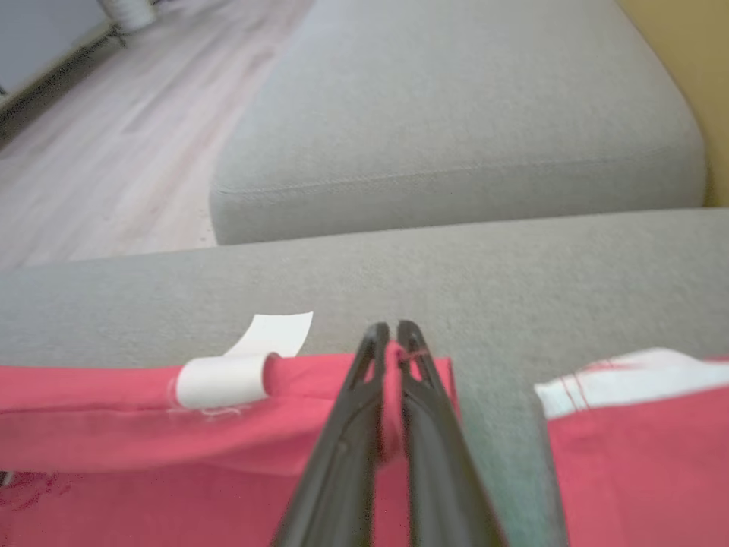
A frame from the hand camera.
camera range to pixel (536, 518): 13.4 cm
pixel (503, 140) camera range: 36.1 cm
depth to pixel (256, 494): 15.6 cm
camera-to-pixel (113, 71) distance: 219.9 cm
